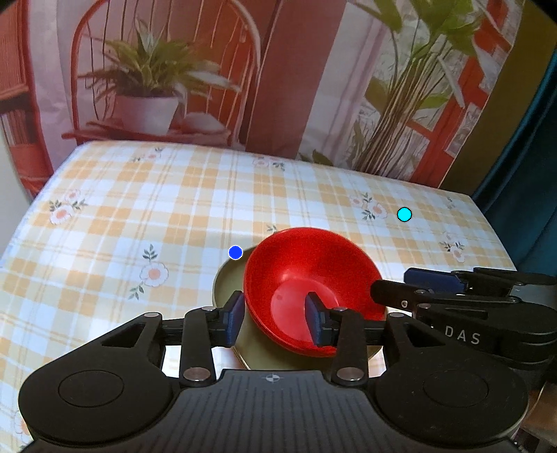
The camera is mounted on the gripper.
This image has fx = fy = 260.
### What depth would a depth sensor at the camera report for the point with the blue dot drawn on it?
The depth is 11.8 inches.

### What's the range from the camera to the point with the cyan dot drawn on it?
Its depth is about 16.8 inches.

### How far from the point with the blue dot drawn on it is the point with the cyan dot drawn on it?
Close to 12.3 inches.

